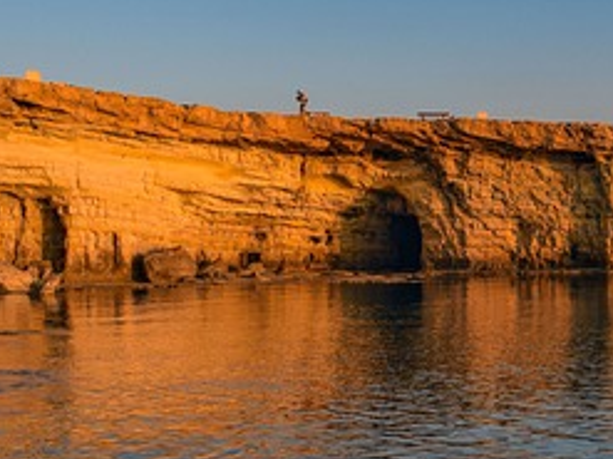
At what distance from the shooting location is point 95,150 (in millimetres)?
44998

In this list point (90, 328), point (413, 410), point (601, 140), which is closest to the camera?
point (413, 410)

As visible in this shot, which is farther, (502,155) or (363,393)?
(502,155)

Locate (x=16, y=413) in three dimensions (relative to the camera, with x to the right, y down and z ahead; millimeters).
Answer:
(-4051, 2613, 14429)

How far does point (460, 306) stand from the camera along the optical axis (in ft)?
112

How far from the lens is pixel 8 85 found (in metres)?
40.6

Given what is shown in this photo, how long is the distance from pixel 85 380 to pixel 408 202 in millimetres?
38460

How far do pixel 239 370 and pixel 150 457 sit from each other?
738cm

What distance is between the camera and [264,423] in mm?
13540

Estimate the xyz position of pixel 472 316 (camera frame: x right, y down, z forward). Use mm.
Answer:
(5114, 2666, 30063)

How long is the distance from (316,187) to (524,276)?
12.2 meters

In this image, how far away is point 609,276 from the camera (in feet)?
173

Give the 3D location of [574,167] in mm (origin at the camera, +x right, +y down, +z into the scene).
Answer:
(14755, -3428, 53813)

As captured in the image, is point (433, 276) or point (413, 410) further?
point (433, 276)

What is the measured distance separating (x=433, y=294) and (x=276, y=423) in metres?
27.9

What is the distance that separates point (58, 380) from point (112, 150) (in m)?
28.9

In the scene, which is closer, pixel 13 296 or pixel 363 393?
pixel 363 393

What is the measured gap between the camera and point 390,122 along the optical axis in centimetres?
4998

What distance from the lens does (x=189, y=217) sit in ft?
163

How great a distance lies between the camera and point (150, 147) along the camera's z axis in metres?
46.6

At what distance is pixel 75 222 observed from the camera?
4490 cm

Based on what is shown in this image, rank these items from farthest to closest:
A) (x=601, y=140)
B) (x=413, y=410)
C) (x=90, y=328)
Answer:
1. (x=601, y=140)
2. (x=90, y=328)
3. (x=413, y=410)

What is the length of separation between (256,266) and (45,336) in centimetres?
2656
